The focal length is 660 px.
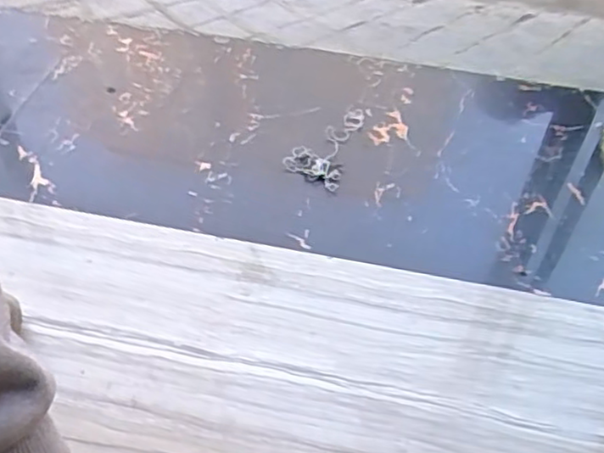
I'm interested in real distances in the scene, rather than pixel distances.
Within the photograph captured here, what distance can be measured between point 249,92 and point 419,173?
25.4 cm

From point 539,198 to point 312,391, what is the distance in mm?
360

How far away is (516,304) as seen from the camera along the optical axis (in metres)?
0.640

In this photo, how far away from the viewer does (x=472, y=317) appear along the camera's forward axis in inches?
24.84

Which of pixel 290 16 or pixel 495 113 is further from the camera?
pixel 290 16

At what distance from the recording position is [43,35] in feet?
3.075

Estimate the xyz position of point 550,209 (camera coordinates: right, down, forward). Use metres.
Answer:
(0.278, -0.020, 0.742)

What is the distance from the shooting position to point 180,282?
64.6 centimetres

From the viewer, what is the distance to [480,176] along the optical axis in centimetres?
77.1

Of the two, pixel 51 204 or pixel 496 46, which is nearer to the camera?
pixel 51 204

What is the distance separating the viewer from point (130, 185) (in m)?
0.725

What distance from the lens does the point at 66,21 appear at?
3.184 feet

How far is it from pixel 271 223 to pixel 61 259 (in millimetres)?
217

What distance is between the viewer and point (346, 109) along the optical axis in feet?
2.771

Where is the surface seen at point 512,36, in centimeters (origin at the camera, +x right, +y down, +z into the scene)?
(36.1, -32.5, 112.9)

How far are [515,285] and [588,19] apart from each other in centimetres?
85.0

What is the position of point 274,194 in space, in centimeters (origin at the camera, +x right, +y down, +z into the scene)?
(-3.1, -3.6, 73.8)

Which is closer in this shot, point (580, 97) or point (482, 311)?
point (482, 311)

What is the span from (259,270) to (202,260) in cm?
5.9

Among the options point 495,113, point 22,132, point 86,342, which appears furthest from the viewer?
point 495,113

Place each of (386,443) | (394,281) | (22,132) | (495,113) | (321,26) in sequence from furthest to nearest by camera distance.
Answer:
(321,26)
(495,113)
(22,132)
(394,281)
(386,443)

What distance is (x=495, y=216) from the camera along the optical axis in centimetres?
73.0

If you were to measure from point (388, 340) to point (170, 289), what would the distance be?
0.214m
